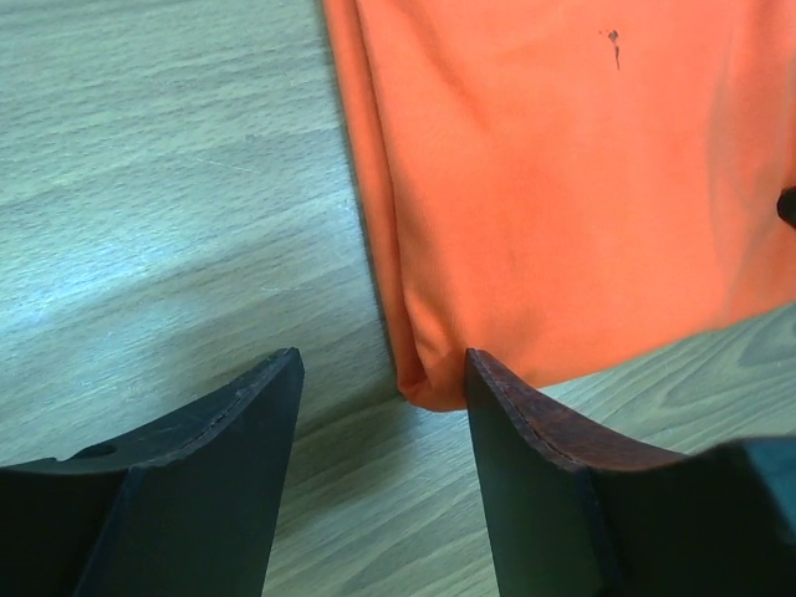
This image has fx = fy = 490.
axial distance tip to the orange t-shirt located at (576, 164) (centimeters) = 6.4
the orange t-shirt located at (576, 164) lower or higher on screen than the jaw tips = higher
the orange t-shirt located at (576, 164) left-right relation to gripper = right
